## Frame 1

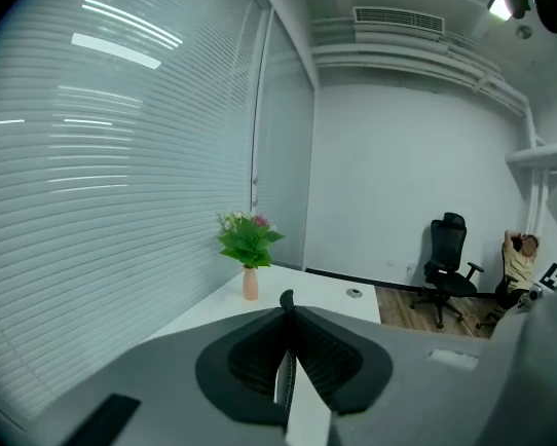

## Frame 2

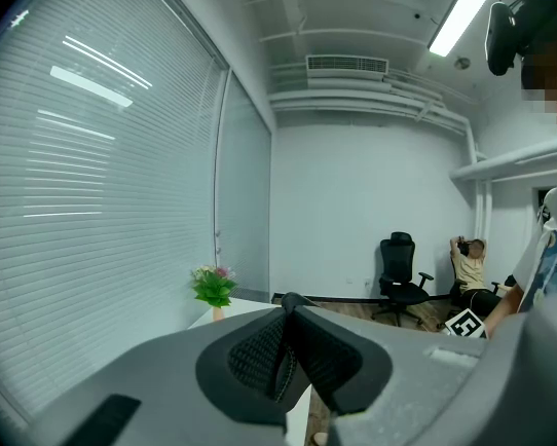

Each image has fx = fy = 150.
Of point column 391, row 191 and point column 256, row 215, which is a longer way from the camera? Point column 391, row 191
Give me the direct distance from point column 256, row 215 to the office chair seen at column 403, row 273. Around 2.11 m
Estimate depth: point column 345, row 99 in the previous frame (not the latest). Around 1.60 m
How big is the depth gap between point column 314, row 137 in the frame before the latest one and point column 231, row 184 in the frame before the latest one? Around 1.16 m
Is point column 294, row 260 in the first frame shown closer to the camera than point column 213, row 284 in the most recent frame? No
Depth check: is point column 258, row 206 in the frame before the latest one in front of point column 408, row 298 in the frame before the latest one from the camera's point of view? Yes
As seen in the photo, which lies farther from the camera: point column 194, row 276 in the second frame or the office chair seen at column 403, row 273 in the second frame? The office chair seen at column 403, row 273 in the second frame
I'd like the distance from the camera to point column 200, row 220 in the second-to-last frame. Around 0.53 m
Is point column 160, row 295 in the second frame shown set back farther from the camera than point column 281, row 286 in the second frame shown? No
